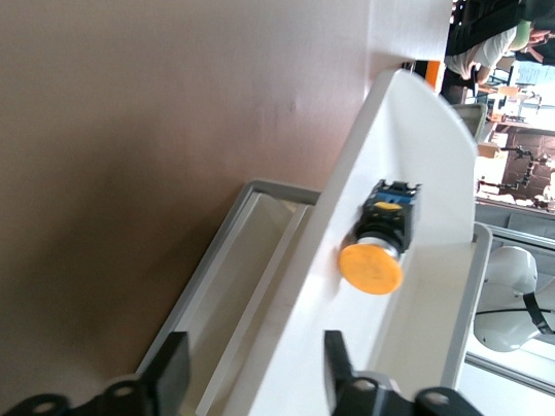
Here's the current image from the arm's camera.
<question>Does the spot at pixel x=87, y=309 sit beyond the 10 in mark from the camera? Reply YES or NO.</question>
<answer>YES</answer>
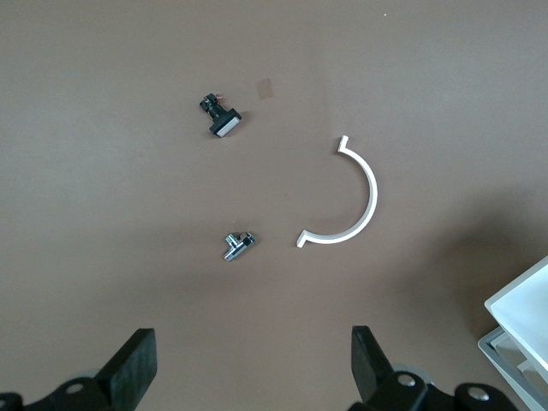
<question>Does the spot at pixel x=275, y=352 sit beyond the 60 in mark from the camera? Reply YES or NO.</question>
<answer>NO</answer>
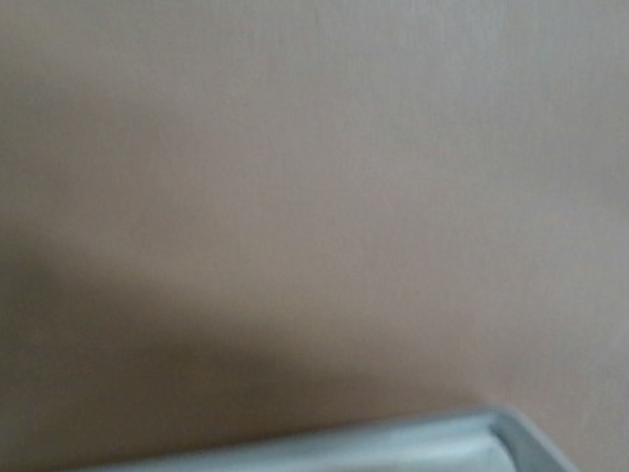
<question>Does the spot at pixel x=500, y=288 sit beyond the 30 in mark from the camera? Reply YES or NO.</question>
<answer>NO</answer>
